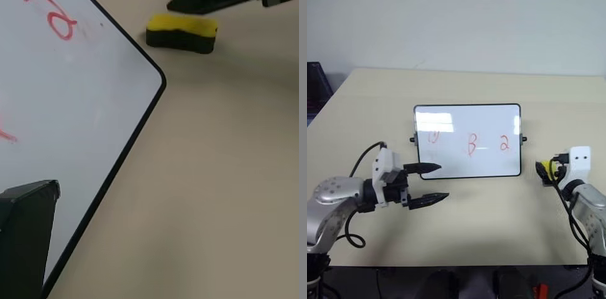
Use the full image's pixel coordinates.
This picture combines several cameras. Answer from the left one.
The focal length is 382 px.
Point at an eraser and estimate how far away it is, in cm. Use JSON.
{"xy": [181, 32], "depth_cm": 34.7}
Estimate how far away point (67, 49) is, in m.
0.247
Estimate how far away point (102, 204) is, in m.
0.232
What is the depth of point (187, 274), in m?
0.211
